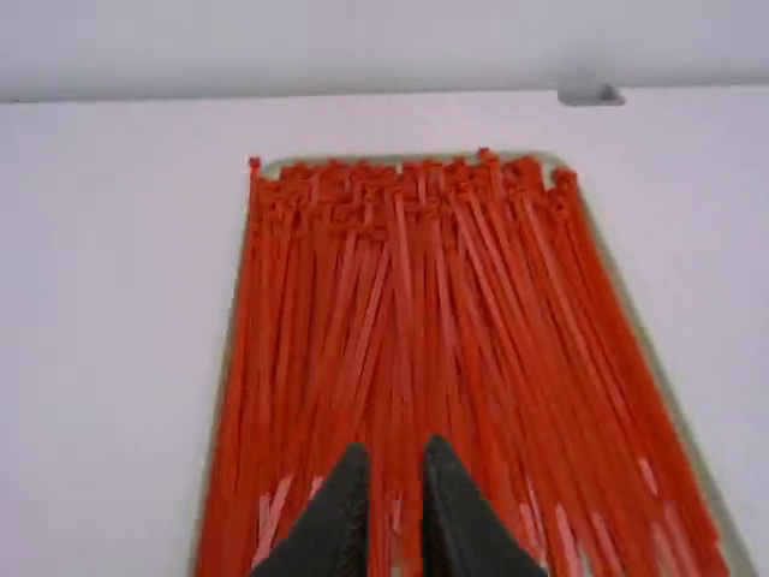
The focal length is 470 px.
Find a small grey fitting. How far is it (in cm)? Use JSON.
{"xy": [591, 95], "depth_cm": 49.2}
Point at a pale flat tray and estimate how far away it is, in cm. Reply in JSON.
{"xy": [692, 417], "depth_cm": 27.2}
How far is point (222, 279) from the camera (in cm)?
32.0
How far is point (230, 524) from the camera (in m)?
0.223
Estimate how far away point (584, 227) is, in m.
0.350
